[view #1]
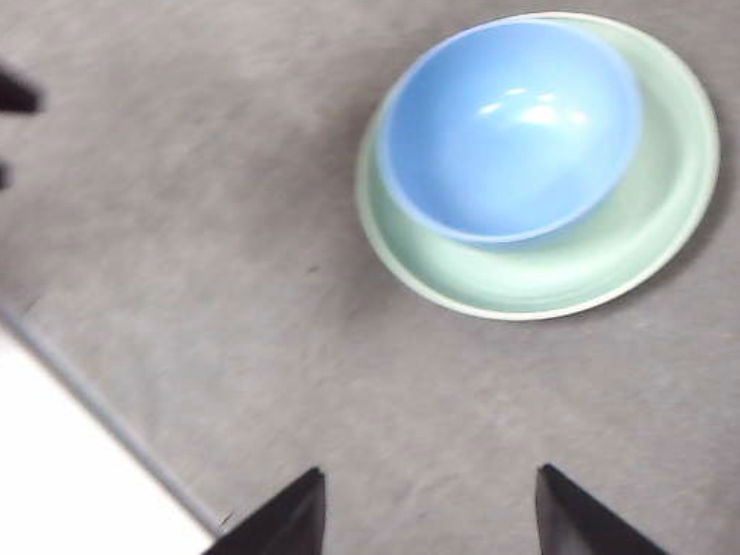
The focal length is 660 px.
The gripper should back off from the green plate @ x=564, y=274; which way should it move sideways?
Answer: left
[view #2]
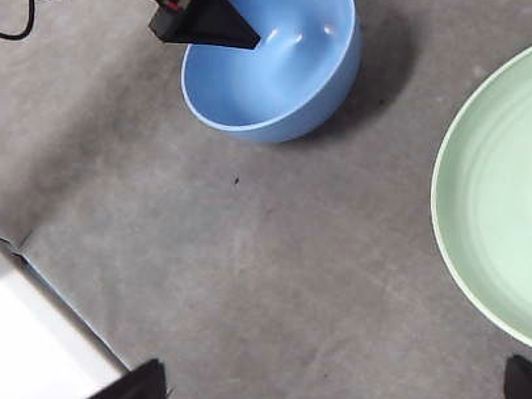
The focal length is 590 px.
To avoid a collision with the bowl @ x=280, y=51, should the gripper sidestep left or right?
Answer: right
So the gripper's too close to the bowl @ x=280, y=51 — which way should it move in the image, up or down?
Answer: down
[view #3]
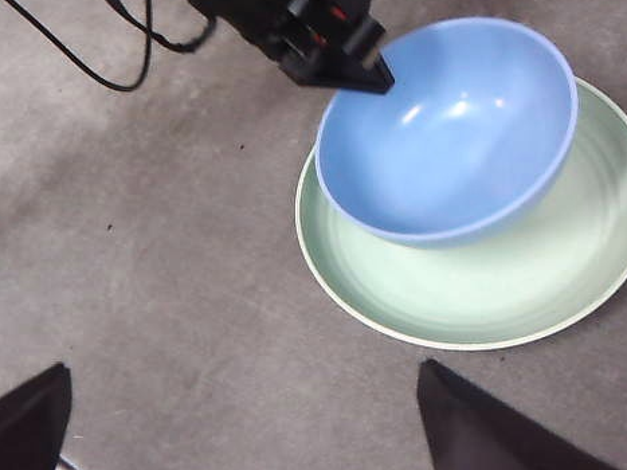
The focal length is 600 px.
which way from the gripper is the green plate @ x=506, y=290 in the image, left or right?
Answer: right
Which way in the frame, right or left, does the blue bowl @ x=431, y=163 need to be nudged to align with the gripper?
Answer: left
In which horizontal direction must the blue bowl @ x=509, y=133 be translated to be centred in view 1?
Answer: left
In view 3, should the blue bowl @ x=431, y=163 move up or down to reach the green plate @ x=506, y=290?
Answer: down
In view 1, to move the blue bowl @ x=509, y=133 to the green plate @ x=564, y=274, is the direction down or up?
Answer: down
